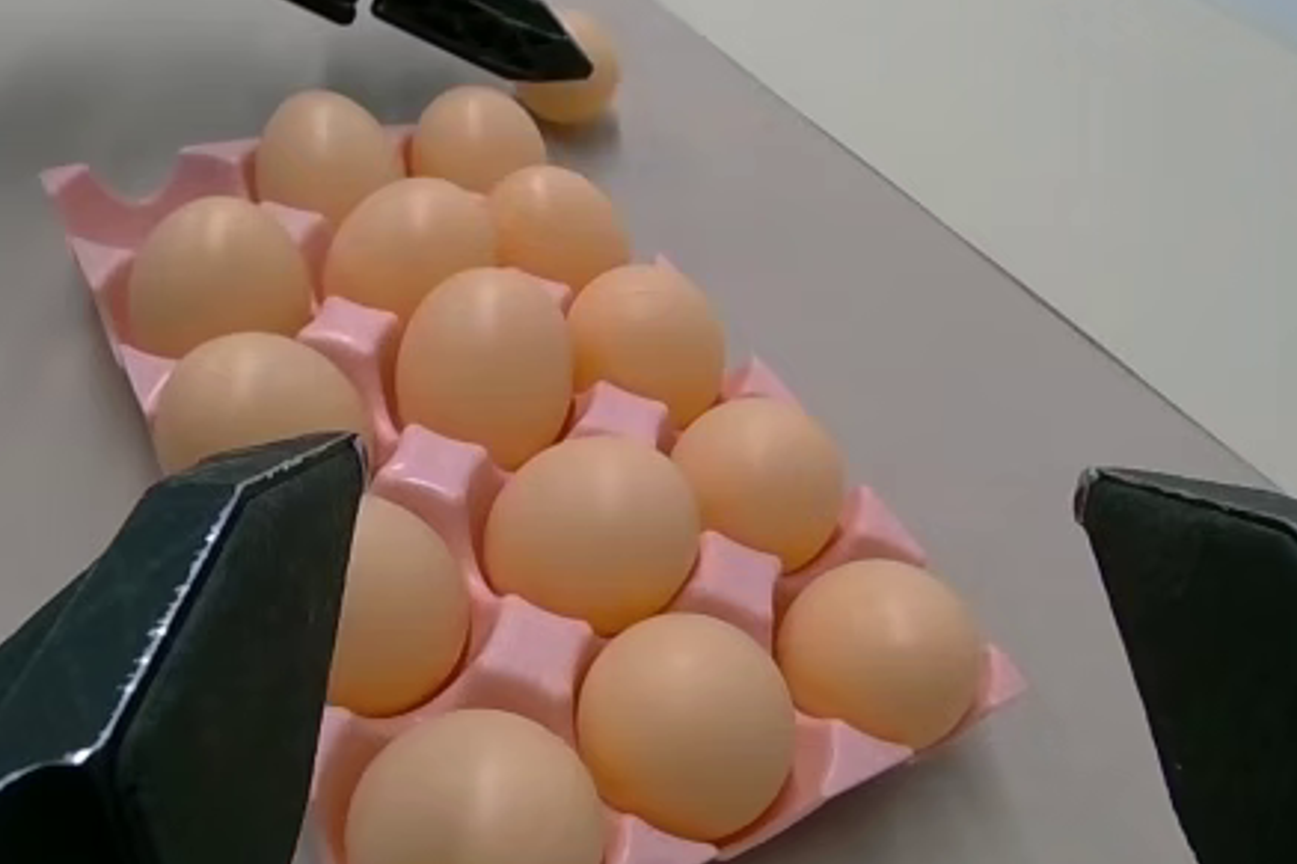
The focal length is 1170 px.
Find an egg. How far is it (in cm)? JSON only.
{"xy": [690, 725], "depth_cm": 19.9}
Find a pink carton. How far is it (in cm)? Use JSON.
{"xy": [523, 666], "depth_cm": 21.1}
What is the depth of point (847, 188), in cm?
43.9
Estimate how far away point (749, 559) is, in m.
0.24
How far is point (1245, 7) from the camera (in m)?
0.64
